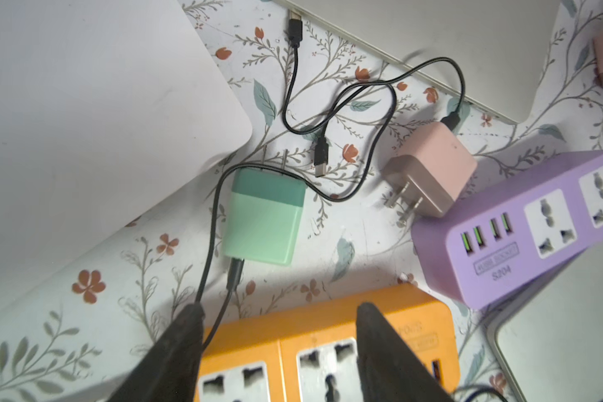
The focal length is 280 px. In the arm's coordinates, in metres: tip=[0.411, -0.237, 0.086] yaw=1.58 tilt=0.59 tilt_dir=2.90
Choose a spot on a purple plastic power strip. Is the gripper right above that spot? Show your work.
Purple plastic power strip: pixel (525, 228)
Spot straight below the gripper: (265, 263)
Gap right in the picture ≈ 0.161 m
Gap up in the picture ≈ 0.019 m
Picture right, in the arm's axes = (cos(yaw), sin(yaw)) = (cos(1.58), sin(1.58)) = (-0.009, 1.000)
Picture up, in the arm's axes = (-sin(yaw), cos(yaw)) = (-1.000, -0.009)
Move = gap right × picture right + gap up × picture up = 0.161 × (-0.009, 1.000) + 0.019 × (-1.000, -0.009) = (-0.020, 0.161) m
New position = tip + move = (0.411, -0.237) + (-0.020, 0.161) = (0.391, -0.076) m
Distance to move = √((-0.020)² + 0.161²) = 0.162 m
Lined up (within 0.02 m)? 0.162 ≥ 0.02, so no
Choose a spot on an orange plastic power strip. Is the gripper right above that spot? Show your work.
Orange plastic power strip: pixel (317, 317)
Spot straight below the gripper: (265, 263)
Gap right in the picture ≈ 0.028 m
Gap up in the picture ≈ -0.026 m
Picture right, in the arm's axes = (cos(yaw), sin(yaw)) = (cos(1.58), sin(1.58)) = (-0.009, 1.000)
Picture up, in the arm's axes = (-sin(yaw), cos(yaw)) = (-1.000, -0.009)
Move = gap right × picture right + gap up × picture up = 0.028 × (-0.009, 1.000) + (-0.026) × (-1.000, -0.009) = (0.026, 0.028) m
New position = tip + move = (0.411, -0.237) + (0.026, 0.028) = (0.437, -0.209) m
Distance to move = √(0.026² + 0.028²) = 0.038 m
Lined up (within 0.02 m)? 0.038 ≥ 0.02, so no
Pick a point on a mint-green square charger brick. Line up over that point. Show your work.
Mint-green square charger brick: pixel (263, 228)
Spot straight below the gripper: (265, 263)
Gap right in the picture ≈ -0.003 m
Gap up in the picture ≈ 0.022 m
Picture right, in the arm's axes = (cos(yaw), sin(yaw)) = (cos(1.58), sin(1.58)) = (-0.009, 1.000)
Picture up, in the arm's axes = (-sin(yaw), cos(yaw)) = (-1.000, -0.009)
Move = gap right × picture right + gap up × picture up = -0.003 × (-0.009, 1.000) + 0.022 × (-1.000, -0.009) = (-0.022, -0.003) m
New position = tip + move = (0.411, -0.237) + (-0.022, -0.003) = (0.389, -0.240) m
Distance to move = √((-0.022)² + (-0.003)²) = 0.022 m
Already lined up (within 0.02 m)? 0.022 ≥ 0.02, so no
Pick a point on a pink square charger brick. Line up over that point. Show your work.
Pink square charger brick: pixel (429, 172)
Spot straight below the gripper: (265, 263)
Gap right in the picture ≈ 0.098 m
Gap up in the picture ≈ 0.051 m
Picture right, in the arm's axes = (cos(yaw), sin(yaw)) = (cos(1.58), sin(1.58)) = (-0.009, 1.000)
Picture up, in the arm's axes = (-sin(yaw), cos(yaw)) = (-1.000, -0.009)
Move = gap right × picture right + gap up × picture up = 0.098 × (-0.009, 1.000) + 0.051 × (-1.000, -0.009) = (-0.052, 0.098) m
New position = tip + move = (0.411, -0.237) + (-0.052, 0.098) = (0.359, -0.139) m
Distance to move = √((-0.052)² + 0.098²) = 0.111 m
Already lined up (within 0.02 m)? 0.111 ≥ 0.02, so no
